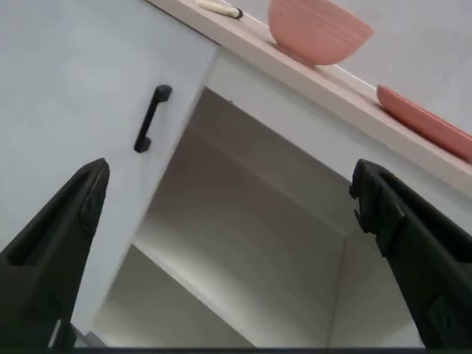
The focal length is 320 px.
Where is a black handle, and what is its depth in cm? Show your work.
Position in the image: (161, 93)
Opposite edges: (138, 151), (165, 85)
Span in the image = √((165 − 138)² + (151 − 85)²) = 71 px
Real span ≈ 9.4 cm
Distance from the camera = focal length × real span ÷ span in the image = 320 × 9.4 ÷ 71 = 42.4 cm
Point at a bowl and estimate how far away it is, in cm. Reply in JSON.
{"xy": [319, 32], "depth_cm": 36.4}
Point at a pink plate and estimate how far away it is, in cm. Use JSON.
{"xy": [415, 117], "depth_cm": 35.3}
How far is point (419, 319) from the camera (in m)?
0.084
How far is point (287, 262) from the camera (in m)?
0.649
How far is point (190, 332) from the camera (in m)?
0.730
